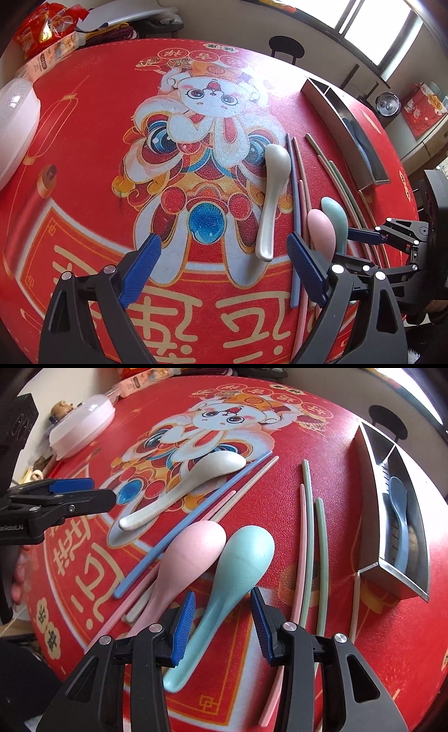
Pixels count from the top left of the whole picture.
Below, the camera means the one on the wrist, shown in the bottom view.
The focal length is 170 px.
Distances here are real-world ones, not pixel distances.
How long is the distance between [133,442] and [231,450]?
0.176 meters

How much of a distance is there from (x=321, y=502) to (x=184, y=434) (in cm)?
20.6

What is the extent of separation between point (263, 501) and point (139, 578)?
0.133 metres

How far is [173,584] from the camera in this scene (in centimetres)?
12.1

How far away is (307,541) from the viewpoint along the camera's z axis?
132 millimetres

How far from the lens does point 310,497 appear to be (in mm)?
142

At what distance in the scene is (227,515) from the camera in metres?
0.151

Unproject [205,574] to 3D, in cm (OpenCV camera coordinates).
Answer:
(-1.2, 1.6, 13.6)

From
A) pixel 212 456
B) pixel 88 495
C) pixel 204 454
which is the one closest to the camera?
pixel 88 495

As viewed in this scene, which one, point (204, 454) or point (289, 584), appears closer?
point (289, 584)

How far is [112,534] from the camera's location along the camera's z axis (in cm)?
16.0

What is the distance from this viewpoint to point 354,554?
0.126m

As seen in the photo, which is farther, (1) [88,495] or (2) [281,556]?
(2) [281,556]

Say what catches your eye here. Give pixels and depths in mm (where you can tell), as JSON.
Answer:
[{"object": "pale turquoise plastic spoon", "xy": [238, 569], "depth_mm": 118}, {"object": "slate-blue plastic spoon", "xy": [397, 502]}, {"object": "rectangular stainless-steel utensil tray", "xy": [392, 575]}]

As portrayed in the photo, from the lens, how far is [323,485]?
0.505 ft

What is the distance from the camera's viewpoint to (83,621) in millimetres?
131

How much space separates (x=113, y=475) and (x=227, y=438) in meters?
0.168

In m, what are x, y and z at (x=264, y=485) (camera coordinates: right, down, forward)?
(0.043, -0.068, 0.159)
